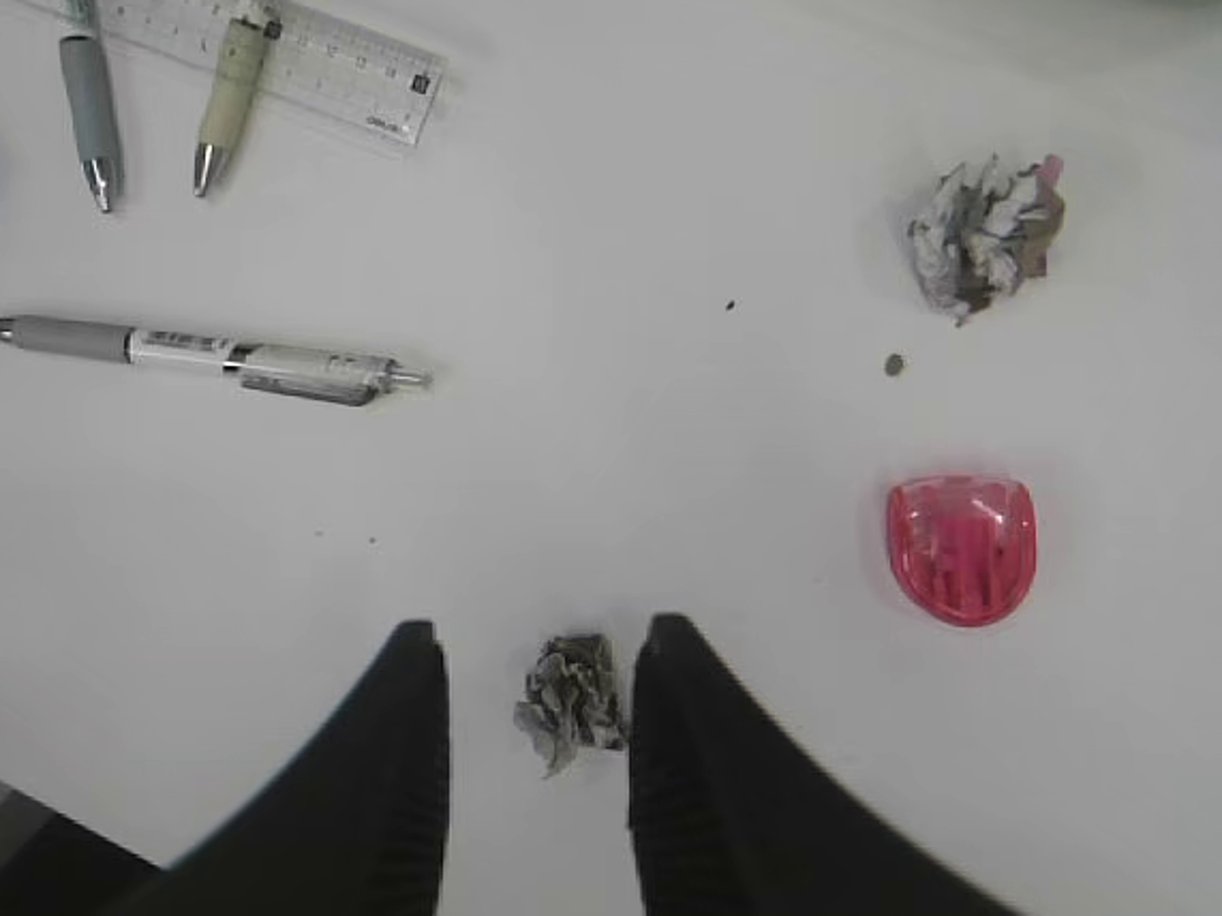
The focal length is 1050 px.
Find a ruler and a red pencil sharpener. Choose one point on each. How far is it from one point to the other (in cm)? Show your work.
Ruler: at (330, 67), depth ≈ 32.9 cm
Red pencil sharpener: at (961, 531), depth ≈ 28.7 cm
Offset across the image ≈ 22.8 cm
Depth offset = 32.9 - 28.7 = 4.2 cm
Straight-line distance = √(offset across the image² + depth offset²) = √(22.8² + 4.2²) = 23.2 cm
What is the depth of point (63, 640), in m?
0.343
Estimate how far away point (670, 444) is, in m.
0.315
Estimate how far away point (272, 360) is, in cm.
32.5
